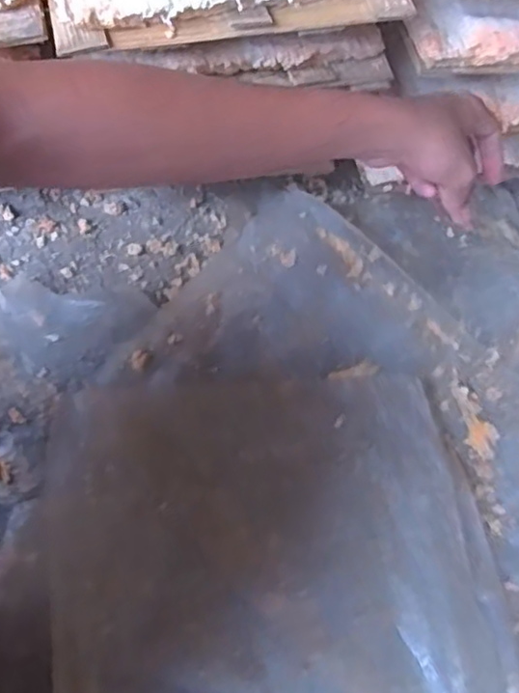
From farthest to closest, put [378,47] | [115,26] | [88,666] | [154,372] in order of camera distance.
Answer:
[154,372], [88,666], [378,47], [115,26]

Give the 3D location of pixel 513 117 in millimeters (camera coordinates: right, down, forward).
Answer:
(210, -192, 553)

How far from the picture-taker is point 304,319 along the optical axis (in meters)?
0.616

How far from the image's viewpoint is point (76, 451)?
0.585 m

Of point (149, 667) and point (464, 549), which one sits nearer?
point (149, 667)

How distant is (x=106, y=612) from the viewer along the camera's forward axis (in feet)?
1.789

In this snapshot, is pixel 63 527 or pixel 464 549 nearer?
pixel 63 527

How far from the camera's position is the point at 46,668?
0.515 metres

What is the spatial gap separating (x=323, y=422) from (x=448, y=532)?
0.121 m

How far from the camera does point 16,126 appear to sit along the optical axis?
24.9cm

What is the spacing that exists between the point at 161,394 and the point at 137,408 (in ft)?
0.077

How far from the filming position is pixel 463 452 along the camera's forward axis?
25.47 inches

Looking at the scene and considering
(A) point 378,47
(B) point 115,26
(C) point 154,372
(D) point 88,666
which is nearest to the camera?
(B) point 115,26

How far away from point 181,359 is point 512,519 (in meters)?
0.291

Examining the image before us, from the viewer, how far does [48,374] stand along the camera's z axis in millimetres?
599

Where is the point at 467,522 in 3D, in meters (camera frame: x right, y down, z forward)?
(0.160, 0.126, 0.623)

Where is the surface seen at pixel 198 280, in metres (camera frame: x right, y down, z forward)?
(-0.057, -0.063, 0.611)

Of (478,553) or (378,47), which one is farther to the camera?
(478,553)

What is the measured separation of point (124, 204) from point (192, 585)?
1.088 feet

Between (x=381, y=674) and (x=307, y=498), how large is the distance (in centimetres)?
12.2

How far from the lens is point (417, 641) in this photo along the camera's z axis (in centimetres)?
59.4

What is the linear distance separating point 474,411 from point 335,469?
0.455 ft

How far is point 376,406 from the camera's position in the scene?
2.016 ft
